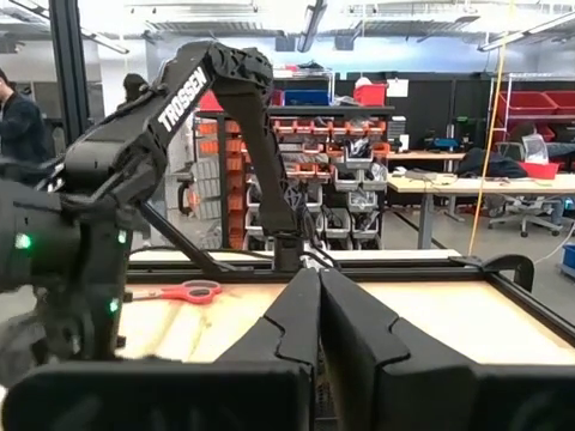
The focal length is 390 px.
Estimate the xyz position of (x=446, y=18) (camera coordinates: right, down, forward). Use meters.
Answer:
(1.813, -2.256, 4.463)

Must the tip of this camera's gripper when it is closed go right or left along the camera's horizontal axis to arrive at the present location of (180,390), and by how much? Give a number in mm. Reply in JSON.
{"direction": "left", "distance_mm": 18}

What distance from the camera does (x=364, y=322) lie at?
7.1 centimetres

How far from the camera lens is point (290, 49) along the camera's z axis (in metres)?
4.828

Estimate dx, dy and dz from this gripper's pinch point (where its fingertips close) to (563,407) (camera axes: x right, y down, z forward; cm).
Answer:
(1.7, -0.2, -7.4)

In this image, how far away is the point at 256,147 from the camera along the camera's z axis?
58.8 centimetres

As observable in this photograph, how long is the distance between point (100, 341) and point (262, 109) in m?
0.365

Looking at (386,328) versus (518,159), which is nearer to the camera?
(386,328)

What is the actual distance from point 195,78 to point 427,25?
4.966m

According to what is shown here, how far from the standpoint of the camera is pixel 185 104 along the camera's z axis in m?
0.413

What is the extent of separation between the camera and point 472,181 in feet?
7.751

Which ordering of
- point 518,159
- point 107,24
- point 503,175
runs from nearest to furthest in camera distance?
point 503,175 < point 518,159 < point 107,24

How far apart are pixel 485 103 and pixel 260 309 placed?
4.088m

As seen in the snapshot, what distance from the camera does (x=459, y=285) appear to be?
0.699m

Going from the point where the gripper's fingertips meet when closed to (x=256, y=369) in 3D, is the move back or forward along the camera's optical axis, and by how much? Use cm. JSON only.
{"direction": "back", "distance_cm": 7.4}

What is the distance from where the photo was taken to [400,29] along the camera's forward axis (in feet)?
15.172

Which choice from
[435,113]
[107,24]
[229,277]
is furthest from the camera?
[107,24]

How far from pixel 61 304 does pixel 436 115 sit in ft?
13.731

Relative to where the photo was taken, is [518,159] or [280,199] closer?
[280,199]

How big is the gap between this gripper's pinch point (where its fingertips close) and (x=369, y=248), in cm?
228.7

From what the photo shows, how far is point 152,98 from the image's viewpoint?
395mm

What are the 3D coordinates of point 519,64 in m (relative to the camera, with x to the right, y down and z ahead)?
(2.782, -1.821, 4.699)

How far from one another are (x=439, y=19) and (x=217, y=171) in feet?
11.520

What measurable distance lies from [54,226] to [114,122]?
13.3cm

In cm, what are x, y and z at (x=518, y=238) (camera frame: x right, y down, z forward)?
(210.7, 21.4, 358.0)

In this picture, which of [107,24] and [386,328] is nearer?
[386,328]

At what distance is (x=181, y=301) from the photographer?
24.94 inches
